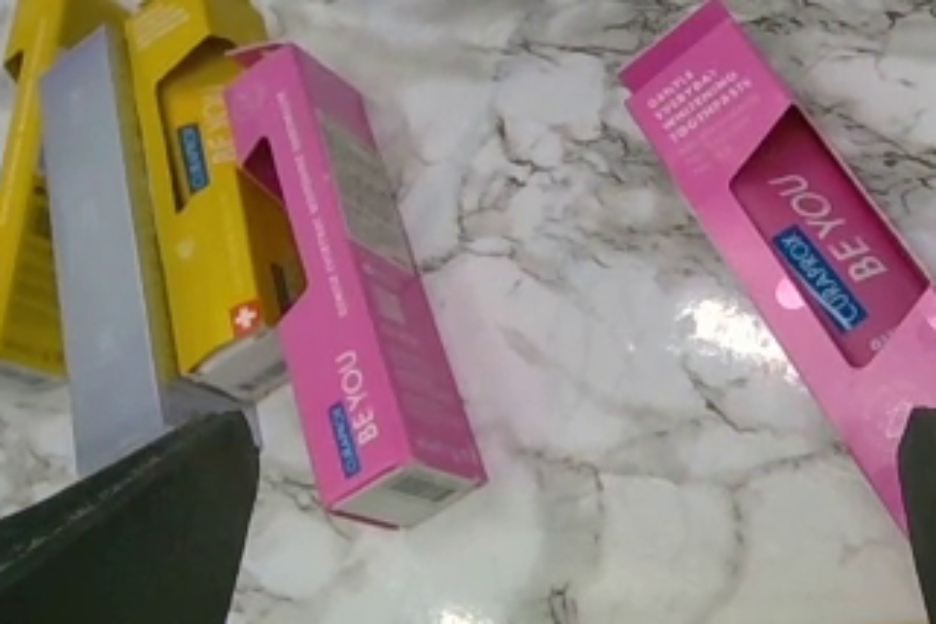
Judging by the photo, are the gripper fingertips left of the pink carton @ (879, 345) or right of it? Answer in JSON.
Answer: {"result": "left"}
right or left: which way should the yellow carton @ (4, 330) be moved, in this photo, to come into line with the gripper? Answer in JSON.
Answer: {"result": "right"}
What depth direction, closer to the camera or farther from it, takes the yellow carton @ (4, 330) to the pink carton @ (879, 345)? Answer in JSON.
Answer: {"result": "closer"}
